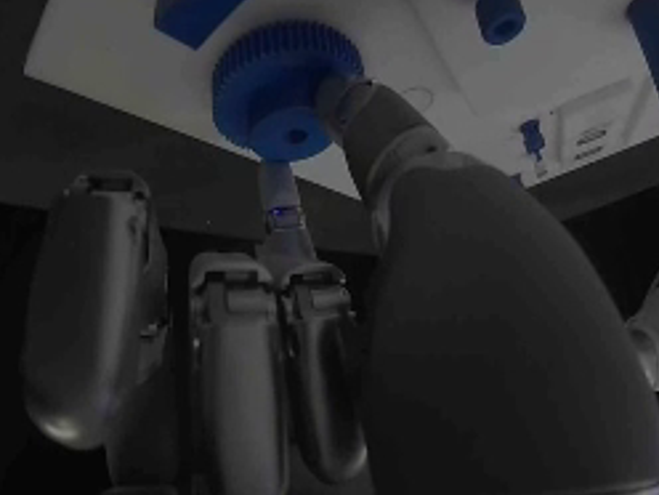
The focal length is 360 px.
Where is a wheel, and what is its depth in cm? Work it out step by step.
Position in the image: (285, 86)
Opposite edges: (251, 150), (310, 22)
Size in pixels = sqrt((310 - 251)^2 + (150 - 22)^2) = 141 px
Actual size: about 4.6 cm
Depth = focal length * actual size / size in pixels = 360 * 4.6 / 141 = 11.7 cm
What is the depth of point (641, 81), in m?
0.192
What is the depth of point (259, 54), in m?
0.107
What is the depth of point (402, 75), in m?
0.151
